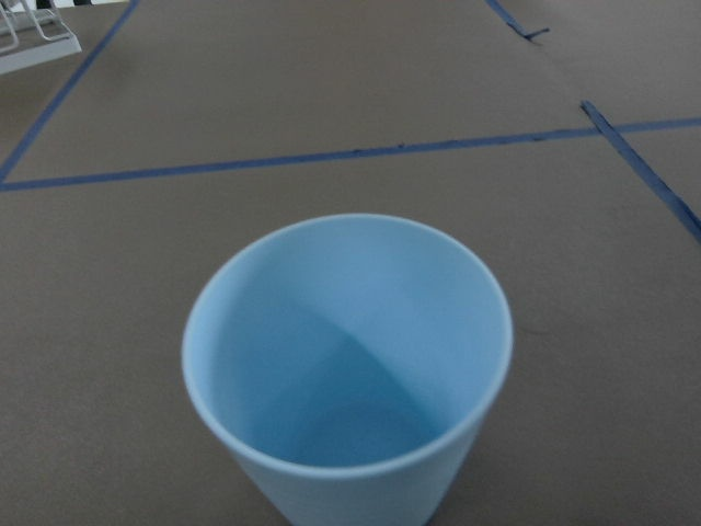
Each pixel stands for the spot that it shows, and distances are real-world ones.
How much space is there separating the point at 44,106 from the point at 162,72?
99 mm

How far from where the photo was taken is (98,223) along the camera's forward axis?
0.960 ft

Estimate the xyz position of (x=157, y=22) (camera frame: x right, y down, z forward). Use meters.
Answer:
(-0.209, -0.263, 0.549)

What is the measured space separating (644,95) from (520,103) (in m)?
0.087

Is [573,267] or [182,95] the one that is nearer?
[573,267]

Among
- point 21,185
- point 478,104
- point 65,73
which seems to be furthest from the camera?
point 65,73

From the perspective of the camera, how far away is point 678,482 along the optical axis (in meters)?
0.167

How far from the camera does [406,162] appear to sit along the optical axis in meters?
0.317

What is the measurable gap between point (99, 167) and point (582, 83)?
13.75 inches

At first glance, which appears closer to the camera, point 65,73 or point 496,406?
point 496,406

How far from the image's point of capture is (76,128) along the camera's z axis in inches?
14.93

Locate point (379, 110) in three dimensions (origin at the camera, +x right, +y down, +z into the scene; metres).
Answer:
(0.021, -0.113, 0.369)

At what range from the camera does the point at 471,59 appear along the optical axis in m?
0.425

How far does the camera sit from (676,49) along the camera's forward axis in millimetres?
414

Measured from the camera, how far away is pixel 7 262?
0.892ft

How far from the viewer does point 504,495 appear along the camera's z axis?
0.167 meters

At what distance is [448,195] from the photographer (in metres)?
0.289

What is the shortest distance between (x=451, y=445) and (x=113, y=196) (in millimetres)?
278

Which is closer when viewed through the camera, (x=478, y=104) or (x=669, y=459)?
(x=669, y=459)

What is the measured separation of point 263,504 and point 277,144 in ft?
0.778

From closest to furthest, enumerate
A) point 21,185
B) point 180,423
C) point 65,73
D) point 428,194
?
point 180,423 → point 428,194 → point 21,185 → point 65,73

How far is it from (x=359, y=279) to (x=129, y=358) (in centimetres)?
12.3

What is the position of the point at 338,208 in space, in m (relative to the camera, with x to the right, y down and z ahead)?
(-0.007, -0.032, 0.287)
